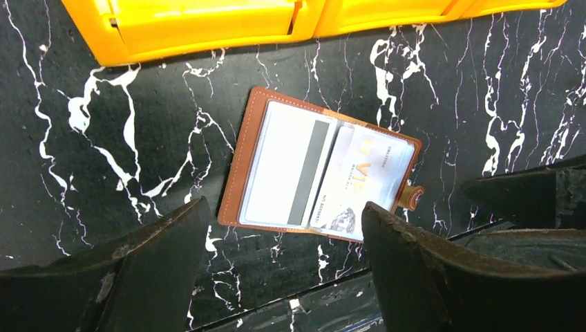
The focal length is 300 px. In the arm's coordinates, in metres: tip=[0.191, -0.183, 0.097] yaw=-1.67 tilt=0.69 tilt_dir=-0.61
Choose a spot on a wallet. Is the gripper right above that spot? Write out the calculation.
Wallet: pixel (320, 162)
Where the gripper would land: (243, 165)
Error right in the picture ≈ 0.061 m
Error up in the picture ≈ -0.003 m
Picture right, in the arm's axes = (cos(yaw), sin(yaw)) = (cos(-1.67), sin(-1.67)) = (-0.099, -0.995)
Picture up, in the arm's axes = (-sin(yaw), cos(yaw)) = (0.995, -0.099)
Move = error right * picture right + error up * picture up = 0.061 * (-0.099, -0.995) + (-0.003) * (0.995, -0.099) = (-0.009, -0.060) m
Target = tip + move = (0.191, -0.183) + (-0.009, -0.060) = (0.182, -0.243) m
Length of the move = sqrt((-0.009)^2 + (-0.060)^2) = 0.061 m
Lined up (within 0.02 m)? 0.061 >= 0.02, so no
